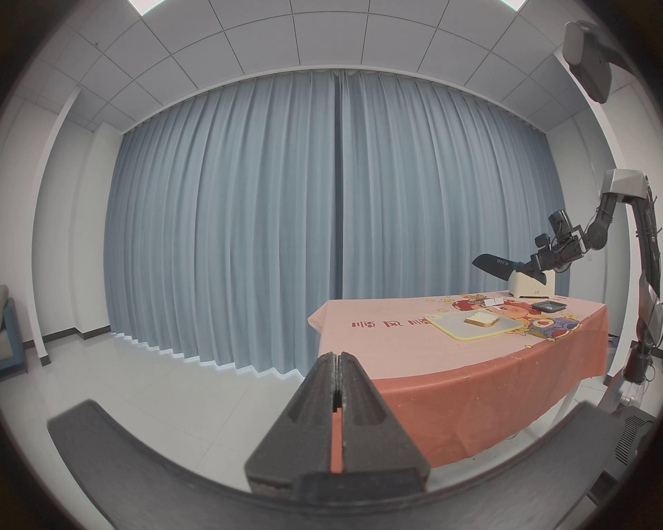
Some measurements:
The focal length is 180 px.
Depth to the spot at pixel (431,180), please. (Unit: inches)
50.6 in

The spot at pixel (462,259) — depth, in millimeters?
1277 mm

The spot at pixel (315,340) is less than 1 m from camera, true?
nope

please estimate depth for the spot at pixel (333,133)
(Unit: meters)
1.254 m

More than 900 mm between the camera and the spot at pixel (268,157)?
yep

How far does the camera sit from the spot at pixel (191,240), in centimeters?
128.9 cm

